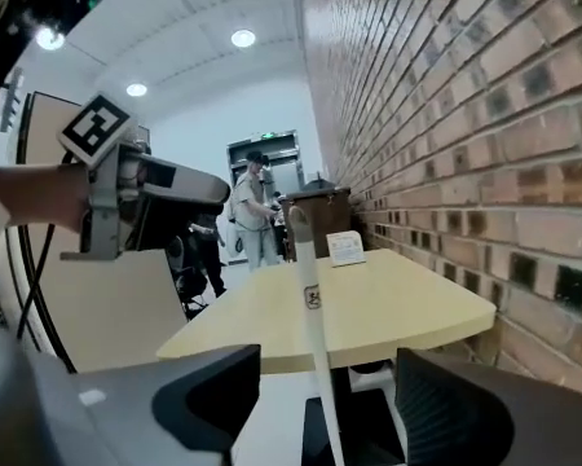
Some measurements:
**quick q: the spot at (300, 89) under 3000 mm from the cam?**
no

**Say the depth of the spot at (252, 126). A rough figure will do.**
4947 mm

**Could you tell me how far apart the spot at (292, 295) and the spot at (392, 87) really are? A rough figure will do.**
662 mm

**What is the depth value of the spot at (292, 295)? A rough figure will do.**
470 mm

